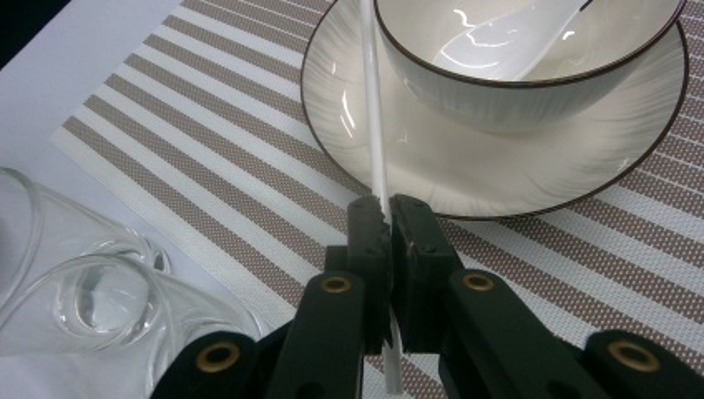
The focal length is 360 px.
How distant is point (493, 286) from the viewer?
0.227ft

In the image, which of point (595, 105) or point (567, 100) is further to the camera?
point (595, 105)

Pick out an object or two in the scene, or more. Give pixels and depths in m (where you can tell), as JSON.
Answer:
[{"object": "bowl", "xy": [507, 103], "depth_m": 0.131}, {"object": "thin white chopstick", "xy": [374, 108]}, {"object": "cream plate", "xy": [432, 167], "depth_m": 0.190}]

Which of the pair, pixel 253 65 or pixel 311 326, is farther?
pixel 253 65

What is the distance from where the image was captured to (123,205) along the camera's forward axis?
0.769 feet

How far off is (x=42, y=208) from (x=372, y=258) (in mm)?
276

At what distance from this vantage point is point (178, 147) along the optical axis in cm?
24.3

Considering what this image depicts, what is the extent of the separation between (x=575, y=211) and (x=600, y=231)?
14 millimetres

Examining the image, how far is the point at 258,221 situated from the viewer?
0.21 m

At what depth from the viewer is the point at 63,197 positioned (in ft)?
0.81

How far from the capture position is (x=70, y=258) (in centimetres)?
22.3

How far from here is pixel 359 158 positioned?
189 mm

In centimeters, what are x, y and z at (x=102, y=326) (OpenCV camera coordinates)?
(-13.6, 6.9, 19.6)

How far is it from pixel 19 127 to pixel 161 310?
0.22 m

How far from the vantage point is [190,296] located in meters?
0.20

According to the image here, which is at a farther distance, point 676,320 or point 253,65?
point 253,65

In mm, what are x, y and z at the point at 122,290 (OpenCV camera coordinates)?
(-129, 50, 202)
